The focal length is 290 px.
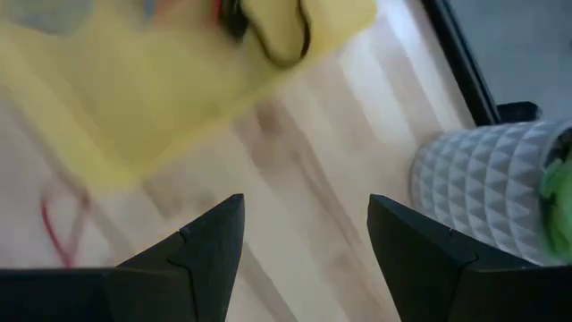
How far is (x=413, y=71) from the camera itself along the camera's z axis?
0.336 metres

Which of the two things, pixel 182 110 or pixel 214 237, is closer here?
pixel 214 237

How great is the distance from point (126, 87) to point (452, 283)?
252 millimetres

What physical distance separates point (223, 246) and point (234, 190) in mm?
187

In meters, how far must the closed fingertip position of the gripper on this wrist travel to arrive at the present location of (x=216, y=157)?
0.167

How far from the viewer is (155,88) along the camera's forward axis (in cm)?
24.1

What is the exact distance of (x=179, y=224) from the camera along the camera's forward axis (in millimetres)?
247

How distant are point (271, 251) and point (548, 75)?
2.190 metres

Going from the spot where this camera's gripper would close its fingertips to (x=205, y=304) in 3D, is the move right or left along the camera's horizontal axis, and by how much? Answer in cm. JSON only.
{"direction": "left", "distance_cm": 2.9}

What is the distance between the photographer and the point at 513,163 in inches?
9.02

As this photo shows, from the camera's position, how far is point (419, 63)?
34.0cm

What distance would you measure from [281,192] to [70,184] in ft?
0.561

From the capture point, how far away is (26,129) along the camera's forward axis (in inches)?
8.32

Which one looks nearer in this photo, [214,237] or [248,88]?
[214,237]

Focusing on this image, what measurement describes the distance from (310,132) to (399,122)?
0.112 metres

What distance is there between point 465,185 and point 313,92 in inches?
6.54

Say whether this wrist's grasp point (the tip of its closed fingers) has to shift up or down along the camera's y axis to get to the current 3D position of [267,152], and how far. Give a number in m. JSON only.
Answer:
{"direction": "up", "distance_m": 0.026}

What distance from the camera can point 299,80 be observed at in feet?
0.940

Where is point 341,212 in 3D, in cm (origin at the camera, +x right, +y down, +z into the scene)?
(5.8, 5.3, 30.1)

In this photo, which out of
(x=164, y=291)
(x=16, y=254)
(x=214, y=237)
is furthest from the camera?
(x=16, y=254)

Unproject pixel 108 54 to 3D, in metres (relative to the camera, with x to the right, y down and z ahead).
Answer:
(-0.140, -0.085, 0.229)

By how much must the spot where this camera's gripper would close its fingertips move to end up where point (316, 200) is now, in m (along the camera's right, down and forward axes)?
(0.021, 0.021, 0.182)

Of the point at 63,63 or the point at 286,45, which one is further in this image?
the point at 286,45

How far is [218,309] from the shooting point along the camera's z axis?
0.078 meters

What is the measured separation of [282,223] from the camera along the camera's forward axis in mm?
279

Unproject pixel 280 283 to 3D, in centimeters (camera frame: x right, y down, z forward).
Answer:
(-0.5, 11.6, 27.7)

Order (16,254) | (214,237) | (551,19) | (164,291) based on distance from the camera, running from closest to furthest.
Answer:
1. (164,291)
2. (214,237)
3. (16,254)
4. (551,19)
